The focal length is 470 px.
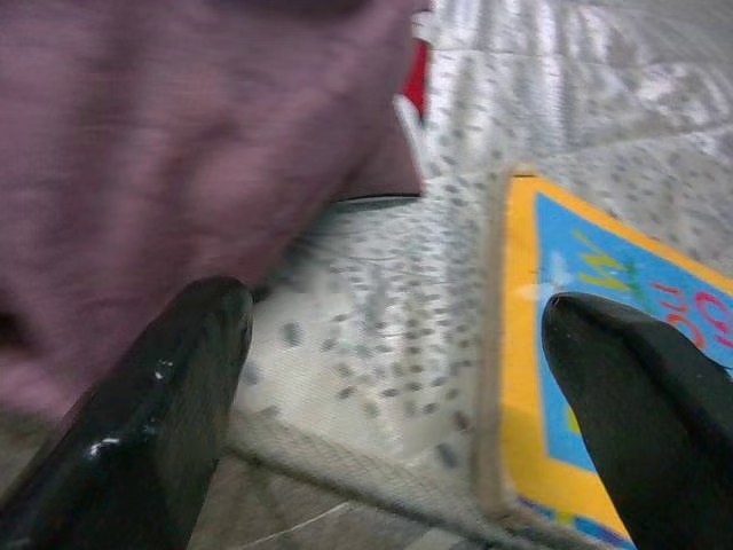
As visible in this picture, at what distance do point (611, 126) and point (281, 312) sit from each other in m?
0.297

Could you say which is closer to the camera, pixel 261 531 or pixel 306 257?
pixel 261 531

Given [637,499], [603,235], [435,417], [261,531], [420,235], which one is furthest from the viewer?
[603,235]

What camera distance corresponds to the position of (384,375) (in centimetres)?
14.6

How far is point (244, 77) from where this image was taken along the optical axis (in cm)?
10.4

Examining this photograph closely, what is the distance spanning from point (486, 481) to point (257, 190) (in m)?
0.103

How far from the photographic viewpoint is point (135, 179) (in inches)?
3.85

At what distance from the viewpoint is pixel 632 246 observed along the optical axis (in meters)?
0.236

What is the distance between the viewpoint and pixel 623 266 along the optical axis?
220 millimetres

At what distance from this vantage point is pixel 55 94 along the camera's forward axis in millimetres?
84

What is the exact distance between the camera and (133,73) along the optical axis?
0.300ft

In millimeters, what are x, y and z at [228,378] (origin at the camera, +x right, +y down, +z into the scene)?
(-27, 20, 87)

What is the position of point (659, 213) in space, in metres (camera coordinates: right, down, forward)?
(0.178, -0.036, 0.283)

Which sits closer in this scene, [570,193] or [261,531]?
[261,531]

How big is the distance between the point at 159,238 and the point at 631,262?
21.5 cm

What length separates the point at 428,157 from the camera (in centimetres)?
22.2

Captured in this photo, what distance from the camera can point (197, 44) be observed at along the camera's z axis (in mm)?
96

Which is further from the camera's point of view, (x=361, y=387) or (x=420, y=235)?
(x=420, y=235)

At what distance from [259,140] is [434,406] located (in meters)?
0.095

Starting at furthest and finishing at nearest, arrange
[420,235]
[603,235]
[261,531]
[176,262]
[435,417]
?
[603,235] → [420,235] → [435,417] → [261,531] → [176,262]

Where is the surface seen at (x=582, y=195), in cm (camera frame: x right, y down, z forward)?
(12.0, -4.4, 25.9)

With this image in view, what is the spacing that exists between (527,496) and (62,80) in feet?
0.480
